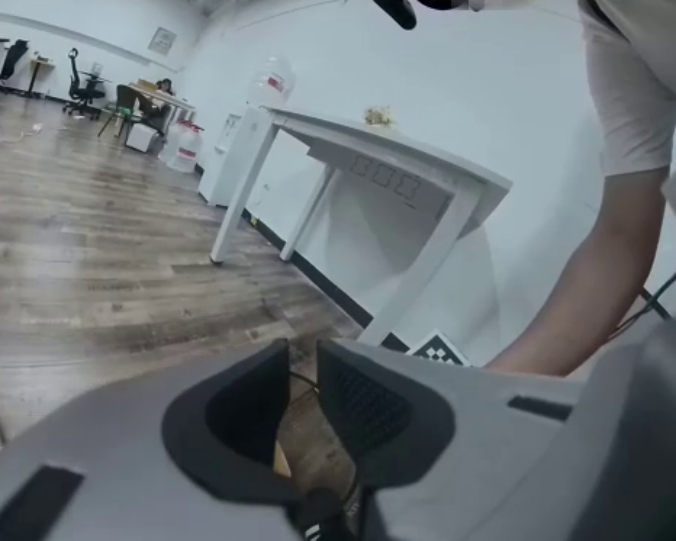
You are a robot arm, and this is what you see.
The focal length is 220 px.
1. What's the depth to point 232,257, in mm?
1053mm
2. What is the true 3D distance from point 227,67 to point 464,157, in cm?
302.8cm
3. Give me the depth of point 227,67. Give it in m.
1.846m
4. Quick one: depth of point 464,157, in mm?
900mm
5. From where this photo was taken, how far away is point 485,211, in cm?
61.1cm
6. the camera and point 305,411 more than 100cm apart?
nope
